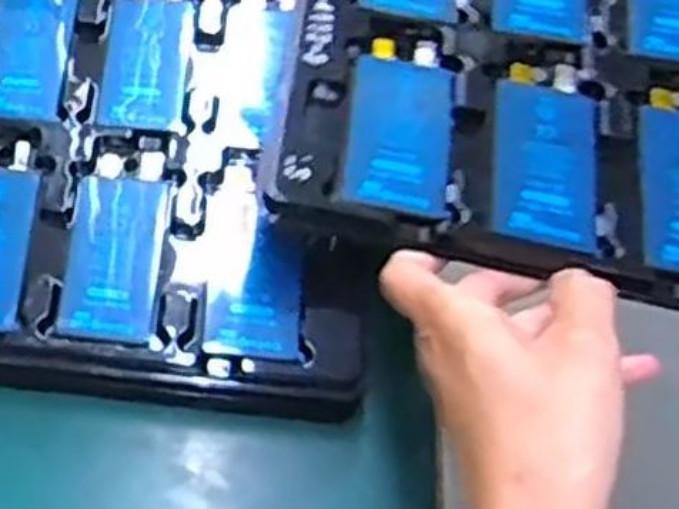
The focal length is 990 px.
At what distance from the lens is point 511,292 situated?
0.42m

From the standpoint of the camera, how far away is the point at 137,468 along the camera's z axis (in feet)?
1.51

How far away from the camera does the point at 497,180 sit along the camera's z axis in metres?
0.44

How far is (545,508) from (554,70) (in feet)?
0.72

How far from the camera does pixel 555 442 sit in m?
0.33

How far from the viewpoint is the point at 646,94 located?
0.48 m

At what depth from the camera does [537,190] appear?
437 mm

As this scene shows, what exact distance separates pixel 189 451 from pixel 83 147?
0.15 meters

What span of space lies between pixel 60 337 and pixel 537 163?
0.22 meters

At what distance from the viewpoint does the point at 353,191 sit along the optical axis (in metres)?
0.42

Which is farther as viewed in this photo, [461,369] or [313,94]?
[313,94]

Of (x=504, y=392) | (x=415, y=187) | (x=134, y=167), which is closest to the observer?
(x=504, y=392)

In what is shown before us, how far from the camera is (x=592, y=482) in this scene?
0.33 metres

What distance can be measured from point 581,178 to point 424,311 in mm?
110

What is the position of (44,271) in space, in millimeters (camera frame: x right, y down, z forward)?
(-134, 9, 439)

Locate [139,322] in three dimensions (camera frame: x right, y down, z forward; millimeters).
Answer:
(-89, 31, 435)

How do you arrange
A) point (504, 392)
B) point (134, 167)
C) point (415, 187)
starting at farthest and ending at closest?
point (134, 167), point (415, 187), point (504, 392)

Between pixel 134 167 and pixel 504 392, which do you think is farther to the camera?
pixel 134 167

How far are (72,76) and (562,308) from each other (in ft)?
0.85

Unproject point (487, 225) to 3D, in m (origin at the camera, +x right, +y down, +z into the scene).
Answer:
(0.058, -0.012, 0.425)

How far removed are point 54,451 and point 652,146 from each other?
0.30m

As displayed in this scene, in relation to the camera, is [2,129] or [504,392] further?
[2,129]

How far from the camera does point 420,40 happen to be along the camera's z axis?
467mm
